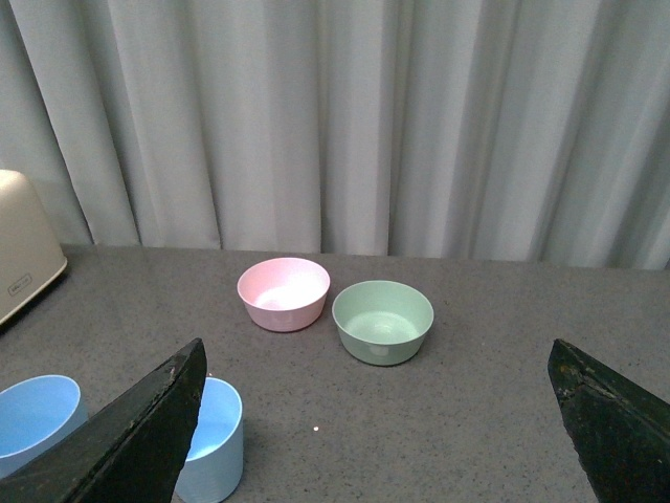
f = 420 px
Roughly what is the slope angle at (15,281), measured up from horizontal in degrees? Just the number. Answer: 88
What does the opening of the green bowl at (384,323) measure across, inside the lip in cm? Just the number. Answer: 11
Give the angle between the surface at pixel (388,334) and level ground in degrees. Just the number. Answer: 8
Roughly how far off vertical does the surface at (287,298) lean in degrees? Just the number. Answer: 74
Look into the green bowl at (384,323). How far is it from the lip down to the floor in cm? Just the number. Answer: 4
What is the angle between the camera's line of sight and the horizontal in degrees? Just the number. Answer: 29
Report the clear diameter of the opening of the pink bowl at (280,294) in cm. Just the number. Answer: 11
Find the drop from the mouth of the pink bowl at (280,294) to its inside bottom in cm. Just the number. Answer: 5
